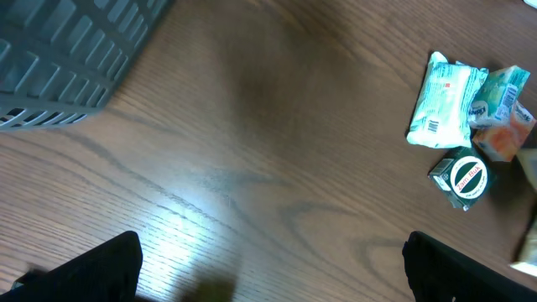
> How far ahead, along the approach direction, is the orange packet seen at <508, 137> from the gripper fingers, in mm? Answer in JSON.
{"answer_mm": 257}
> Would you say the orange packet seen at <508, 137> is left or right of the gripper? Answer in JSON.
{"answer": "right"}
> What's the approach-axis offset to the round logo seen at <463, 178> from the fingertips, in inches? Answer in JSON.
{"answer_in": 9.1}
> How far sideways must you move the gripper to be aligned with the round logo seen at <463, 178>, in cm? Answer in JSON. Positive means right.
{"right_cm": 25.2}
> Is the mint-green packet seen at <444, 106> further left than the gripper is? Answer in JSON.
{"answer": false}
